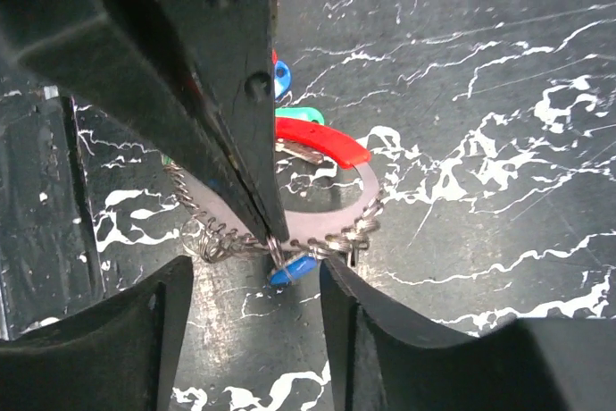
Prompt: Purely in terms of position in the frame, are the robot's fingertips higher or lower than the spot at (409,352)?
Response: higher

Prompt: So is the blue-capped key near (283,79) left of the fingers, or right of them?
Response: right

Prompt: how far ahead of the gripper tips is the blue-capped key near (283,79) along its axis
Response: 14.8cm

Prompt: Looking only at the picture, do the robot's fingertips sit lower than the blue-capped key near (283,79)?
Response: yes

